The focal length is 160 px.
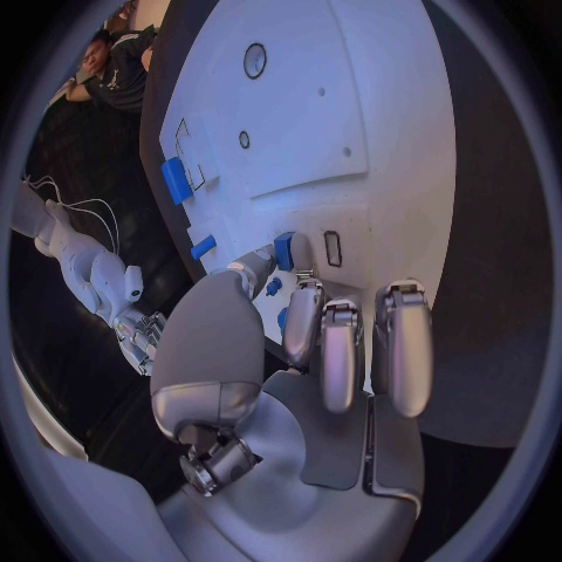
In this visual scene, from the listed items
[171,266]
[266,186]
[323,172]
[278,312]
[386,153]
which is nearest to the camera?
[386,153]

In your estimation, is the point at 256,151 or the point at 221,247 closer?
the point at 256,151

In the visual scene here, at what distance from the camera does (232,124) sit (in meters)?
0.106

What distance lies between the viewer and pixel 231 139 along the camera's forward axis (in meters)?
0.116

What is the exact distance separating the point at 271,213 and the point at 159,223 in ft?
3.442

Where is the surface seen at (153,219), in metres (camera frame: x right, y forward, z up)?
(-0.809, 0.765, 0.308)

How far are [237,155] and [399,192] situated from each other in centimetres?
12.9

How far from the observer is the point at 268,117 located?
87mm

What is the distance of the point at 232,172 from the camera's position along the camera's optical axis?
145mm

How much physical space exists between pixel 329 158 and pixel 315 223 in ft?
0.127

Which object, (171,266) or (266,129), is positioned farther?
(171,266)

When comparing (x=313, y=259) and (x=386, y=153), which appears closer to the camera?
(x=386, y=153)

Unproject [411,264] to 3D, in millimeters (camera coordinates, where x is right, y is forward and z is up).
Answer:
(86, 86, 9)

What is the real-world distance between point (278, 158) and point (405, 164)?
0.083m

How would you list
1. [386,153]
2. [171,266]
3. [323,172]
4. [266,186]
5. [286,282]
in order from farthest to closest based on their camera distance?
[171,266], [286,282], [266,186], [323,172], [386,153]

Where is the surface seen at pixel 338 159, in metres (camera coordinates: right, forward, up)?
(0.032, 0.079, 0.057)

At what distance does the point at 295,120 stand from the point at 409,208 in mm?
82

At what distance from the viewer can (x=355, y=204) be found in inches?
3.58

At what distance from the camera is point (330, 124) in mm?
71

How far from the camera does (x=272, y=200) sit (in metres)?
0.134

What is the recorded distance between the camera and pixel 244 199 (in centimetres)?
15.5

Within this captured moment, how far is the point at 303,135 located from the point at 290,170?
0.022 metres

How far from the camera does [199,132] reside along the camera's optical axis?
0.128 meters
